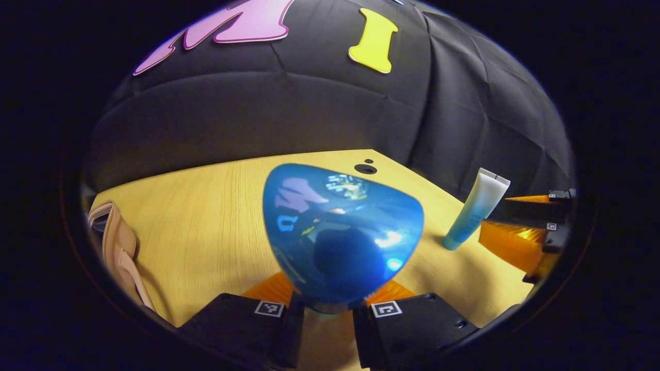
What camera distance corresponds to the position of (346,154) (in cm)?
45.4

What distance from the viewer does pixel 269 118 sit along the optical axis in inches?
12.05

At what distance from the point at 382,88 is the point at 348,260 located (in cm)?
49.7

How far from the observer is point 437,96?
481mm

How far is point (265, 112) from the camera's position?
0.292m

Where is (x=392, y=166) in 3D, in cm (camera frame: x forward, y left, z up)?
(42.5, -15.8, 7.0)

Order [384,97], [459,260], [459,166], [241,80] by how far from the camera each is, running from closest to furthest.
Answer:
[459,260]
[241,80]
[384,97]
[459,166]

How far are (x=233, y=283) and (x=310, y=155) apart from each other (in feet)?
1.182

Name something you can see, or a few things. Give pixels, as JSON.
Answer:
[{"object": "blue bottle", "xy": [341, 232]}]

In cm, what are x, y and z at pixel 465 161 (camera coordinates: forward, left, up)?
(49.9, -53.1, 12.8)

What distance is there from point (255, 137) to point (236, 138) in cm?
4.4

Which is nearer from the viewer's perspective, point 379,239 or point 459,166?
point 379,239

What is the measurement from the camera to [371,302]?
0.236 ft

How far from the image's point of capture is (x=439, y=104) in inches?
19.44

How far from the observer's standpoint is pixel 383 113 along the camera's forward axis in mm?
443

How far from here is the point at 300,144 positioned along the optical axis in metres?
0.398

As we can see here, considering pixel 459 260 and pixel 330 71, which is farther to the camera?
pixel 330 71

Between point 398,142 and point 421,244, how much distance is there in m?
0.494
